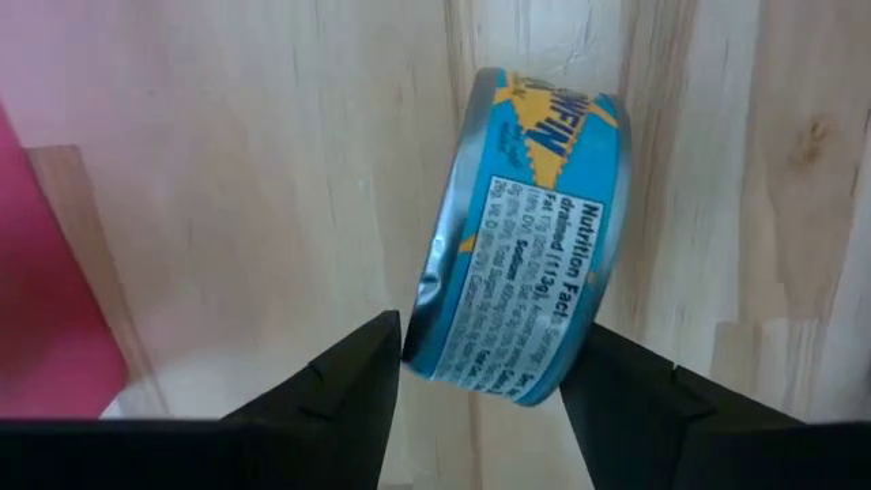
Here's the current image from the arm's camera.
To line the gripper up with the blue tuna can at 524,238, it needs to move 5 mm to the right.
The vertical component of the blue tuna can at 524,238's offset from the gripper axis, in the wrist image, is 30 mm up.
The blue tuna can at 524,238 lies at roughly 80 mm from the camera.
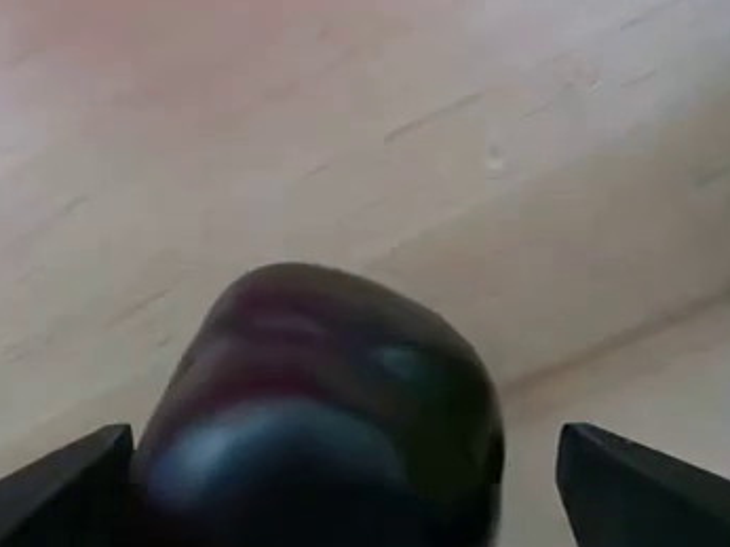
To line the gripper up with the dark round fruit at 315,497, it needs to move 7 mm to the left.
The dark round fruit at 315,497 lies at roughly 77 mm from the camera.
